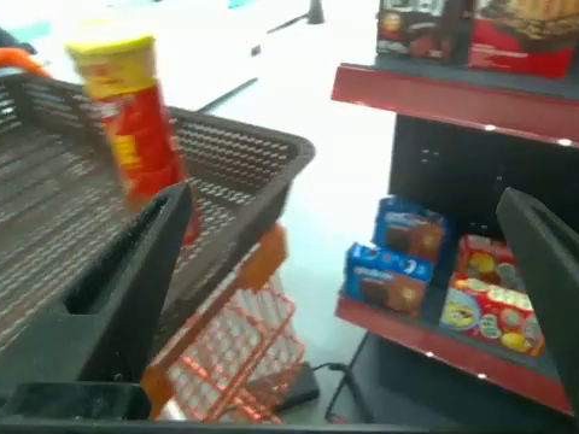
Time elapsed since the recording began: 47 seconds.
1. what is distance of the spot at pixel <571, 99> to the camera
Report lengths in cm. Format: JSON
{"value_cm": 36}
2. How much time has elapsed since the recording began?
The elapsed time is 47 seconds.
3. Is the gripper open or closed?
The gripper is open.
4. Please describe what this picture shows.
The picture shows a red canister with a dark perforated basket at the left, an orange wire basket beneath it, and a shelf unit holding colorful packages at the right, viewed between two dark gripper fingers.
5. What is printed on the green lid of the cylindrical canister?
The lid of the canister is yellow rather than green, and no printing on it can be made out.
